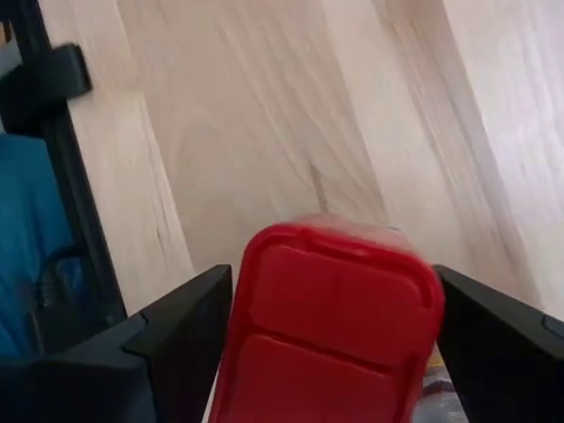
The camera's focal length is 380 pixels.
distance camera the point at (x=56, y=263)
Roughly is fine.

About 7 inches

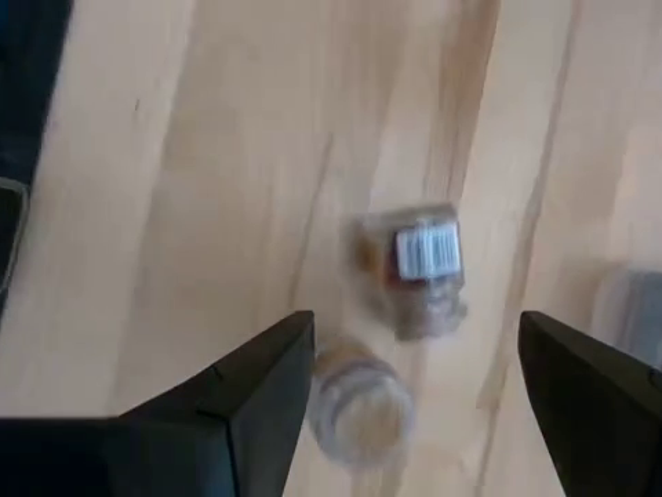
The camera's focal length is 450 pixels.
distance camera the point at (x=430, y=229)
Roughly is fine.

About 7 inches

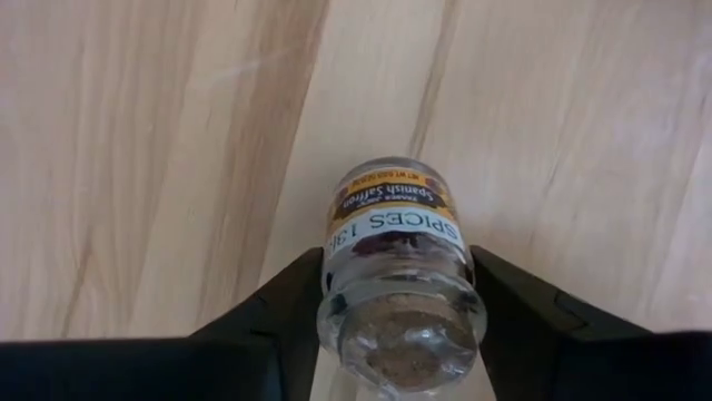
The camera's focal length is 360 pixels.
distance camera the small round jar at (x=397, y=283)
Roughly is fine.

About 3 inches

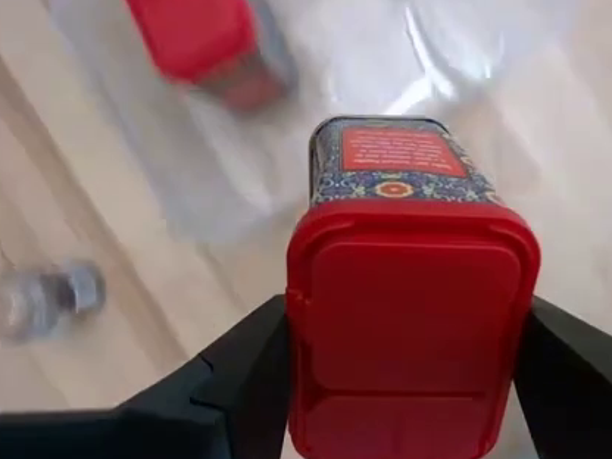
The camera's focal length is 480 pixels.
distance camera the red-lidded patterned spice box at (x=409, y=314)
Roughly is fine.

About 3 inches

